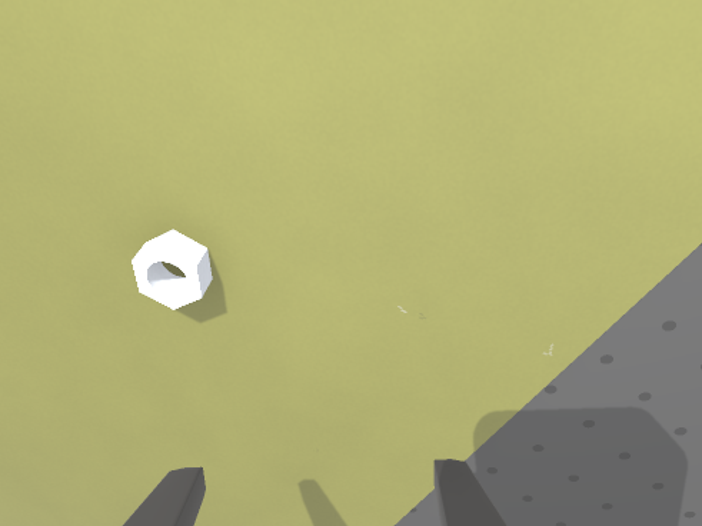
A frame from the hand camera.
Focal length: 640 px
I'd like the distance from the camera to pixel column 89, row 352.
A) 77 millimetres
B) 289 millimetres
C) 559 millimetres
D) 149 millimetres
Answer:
D)
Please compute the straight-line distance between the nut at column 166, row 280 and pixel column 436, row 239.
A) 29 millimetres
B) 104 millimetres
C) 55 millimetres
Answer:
C)
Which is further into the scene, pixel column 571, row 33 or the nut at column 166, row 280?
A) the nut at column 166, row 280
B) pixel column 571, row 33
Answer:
A)
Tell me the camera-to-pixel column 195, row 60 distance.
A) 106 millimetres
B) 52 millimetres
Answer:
A)
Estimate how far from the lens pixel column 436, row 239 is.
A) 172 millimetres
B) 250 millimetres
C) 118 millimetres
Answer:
C)
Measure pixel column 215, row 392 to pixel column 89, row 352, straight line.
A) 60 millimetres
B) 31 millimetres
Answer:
B)
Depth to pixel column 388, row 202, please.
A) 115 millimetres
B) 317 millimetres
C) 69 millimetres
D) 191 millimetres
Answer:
A)
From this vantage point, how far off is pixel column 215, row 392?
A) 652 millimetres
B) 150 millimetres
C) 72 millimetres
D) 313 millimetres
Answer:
B)
